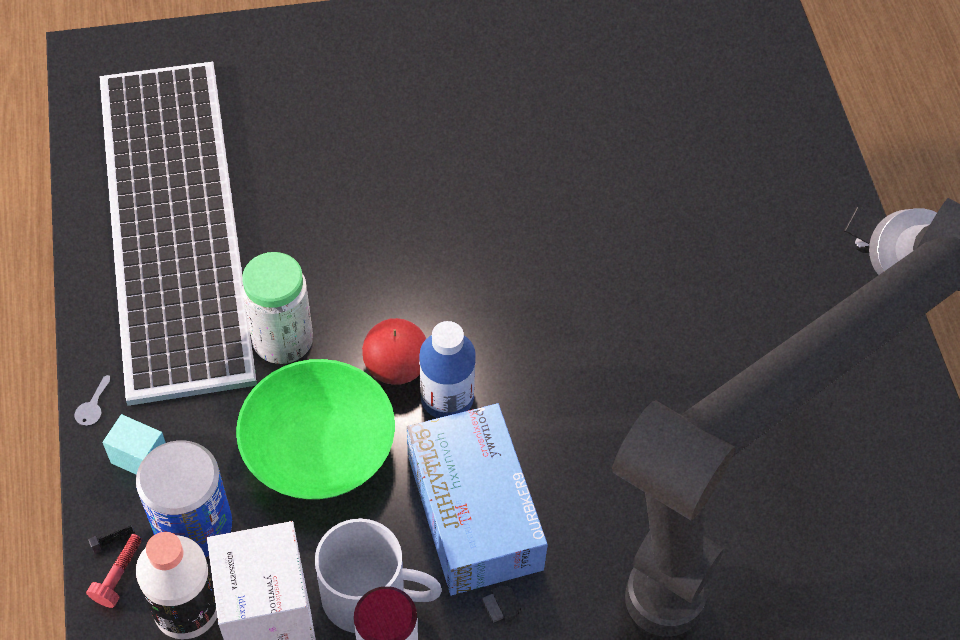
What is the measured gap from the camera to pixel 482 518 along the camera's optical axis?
1.38 meters

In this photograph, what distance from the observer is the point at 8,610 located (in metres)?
2.13

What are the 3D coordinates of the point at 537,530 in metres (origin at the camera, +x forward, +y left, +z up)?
(1.373, -0.053, -0.193)

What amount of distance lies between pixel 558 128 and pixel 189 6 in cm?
127.8

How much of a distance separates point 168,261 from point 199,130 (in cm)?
18.1

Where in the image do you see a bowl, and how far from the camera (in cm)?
[315,429], 148.9 cm

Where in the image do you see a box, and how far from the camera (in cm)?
[476,499], 138.9 cm

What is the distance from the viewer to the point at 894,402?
5.004 feet

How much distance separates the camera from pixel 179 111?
1.69 m

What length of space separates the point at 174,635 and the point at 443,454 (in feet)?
0.97

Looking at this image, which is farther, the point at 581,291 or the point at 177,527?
the point at 581,291

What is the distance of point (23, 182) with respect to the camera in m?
2.54

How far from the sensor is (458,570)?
1356 millimetres

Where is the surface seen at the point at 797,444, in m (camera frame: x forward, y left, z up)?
(1.497, -0.317, -0.124)

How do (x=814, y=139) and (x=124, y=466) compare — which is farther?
(x=814, y=139)

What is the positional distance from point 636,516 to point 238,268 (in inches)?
19.34

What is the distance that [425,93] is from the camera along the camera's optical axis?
1.73 m

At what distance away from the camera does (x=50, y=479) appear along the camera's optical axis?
7.353 feet
